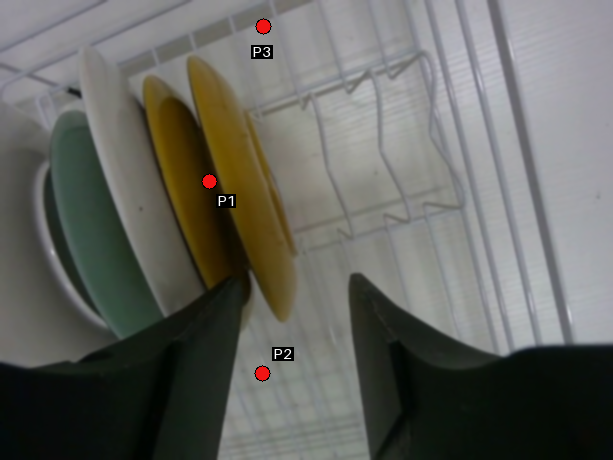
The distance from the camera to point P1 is seventeen centimetres.
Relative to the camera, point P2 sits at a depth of thirty-three centimetres.
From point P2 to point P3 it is twenty-eight centimetres.
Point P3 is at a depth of twenty-seven centimetres.
